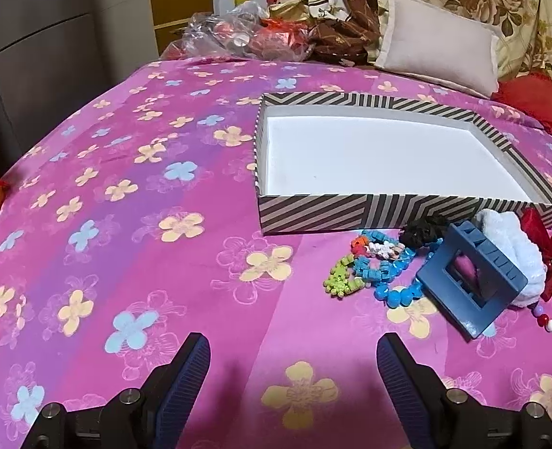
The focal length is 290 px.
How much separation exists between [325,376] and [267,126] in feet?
0.994

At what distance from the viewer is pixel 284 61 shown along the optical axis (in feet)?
2.433

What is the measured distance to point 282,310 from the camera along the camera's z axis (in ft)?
0.595

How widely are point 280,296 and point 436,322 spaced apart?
107 mm

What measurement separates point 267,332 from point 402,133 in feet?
1.037

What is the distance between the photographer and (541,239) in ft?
0.585

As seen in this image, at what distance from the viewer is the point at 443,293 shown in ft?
0.544

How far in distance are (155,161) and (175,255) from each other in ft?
0.545

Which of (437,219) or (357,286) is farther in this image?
(437,219)

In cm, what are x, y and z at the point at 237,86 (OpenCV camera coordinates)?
(-7.7, -27.2, 52.8)

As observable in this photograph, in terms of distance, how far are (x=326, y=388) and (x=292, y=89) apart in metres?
0.488

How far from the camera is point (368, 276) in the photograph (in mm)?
181

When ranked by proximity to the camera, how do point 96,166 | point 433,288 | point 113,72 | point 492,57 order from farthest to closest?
point 113,72 > point 492,57 > point 96,166 > point 433,288

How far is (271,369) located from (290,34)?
3.044 ft

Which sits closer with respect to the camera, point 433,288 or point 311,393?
point 311,393

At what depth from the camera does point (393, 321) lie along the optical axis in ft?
0.557

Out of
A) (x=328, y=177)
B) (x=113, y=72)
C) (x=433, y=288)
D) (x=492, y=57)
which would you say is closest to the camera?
(x=433, y=288)

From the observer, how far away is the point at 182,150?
1.118ft

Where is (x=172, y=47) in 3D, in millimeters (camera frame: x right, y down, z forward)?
(-359, -621, 837)

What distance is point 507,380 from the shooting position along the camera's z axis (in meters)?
0.126

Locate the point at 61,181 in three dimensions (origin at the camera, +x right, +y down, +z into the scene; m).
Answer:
(-0.305, -0.071, 0.334)

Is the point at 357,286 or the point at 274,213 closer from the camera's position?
the point at 357,286

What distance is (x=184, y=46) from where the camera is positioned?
28.38 inches
